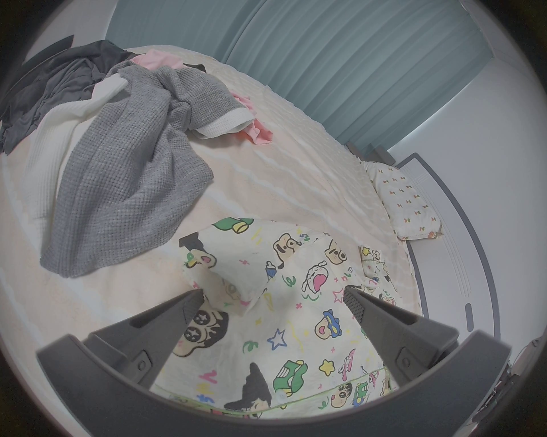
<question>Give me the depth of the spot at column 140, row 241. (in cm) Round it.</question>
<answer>About 9 cm</answer>
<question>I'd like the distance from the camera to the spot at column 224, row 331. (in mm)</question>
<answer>About 84 mm</answer>
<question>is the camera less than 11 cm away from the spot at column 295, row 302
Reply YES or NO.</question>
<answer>NO</answer>
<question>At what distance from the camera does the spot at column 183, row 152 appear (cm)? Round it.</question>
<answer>About 15 cm</answer>
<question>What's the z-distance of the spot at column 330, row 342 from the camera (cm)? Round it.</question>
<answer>About 15 cm</answer>
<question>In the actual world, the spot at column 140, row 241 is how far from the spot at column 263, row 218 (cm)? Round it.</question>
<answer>About 14 cm</answer>
